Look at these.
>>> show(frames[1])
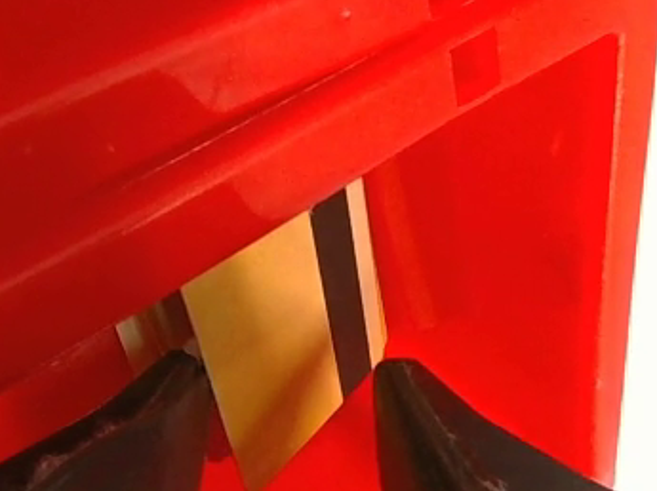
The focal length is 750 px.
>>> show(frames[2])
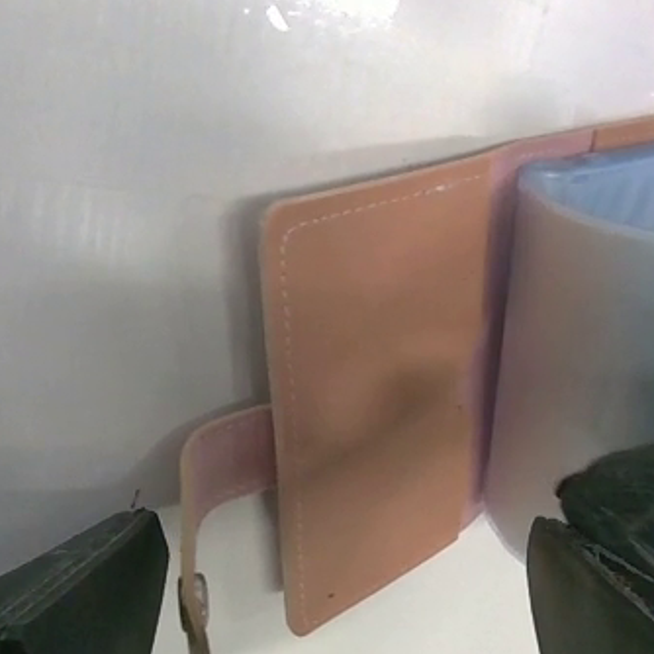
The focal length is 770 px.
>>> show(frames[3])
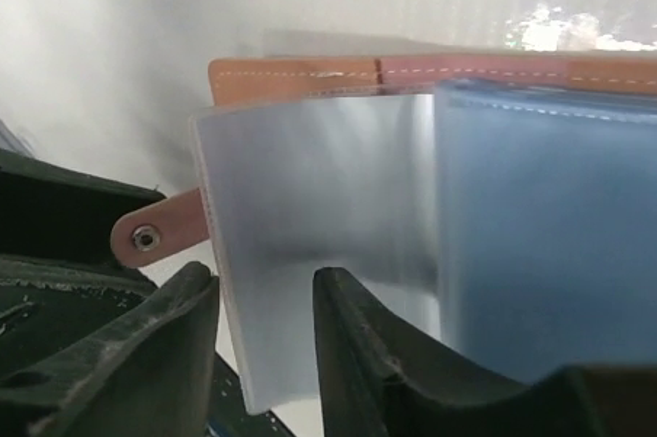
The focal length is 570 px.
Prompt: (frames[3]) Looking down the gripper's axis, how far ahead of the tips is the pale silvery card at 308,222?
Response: 0.4 inches

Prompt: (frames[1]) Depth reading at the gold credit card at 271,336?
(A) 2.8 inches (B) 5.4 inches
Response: B

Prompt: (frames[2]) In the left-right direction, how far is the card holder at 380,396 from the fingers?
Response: Right: 0.3 inches

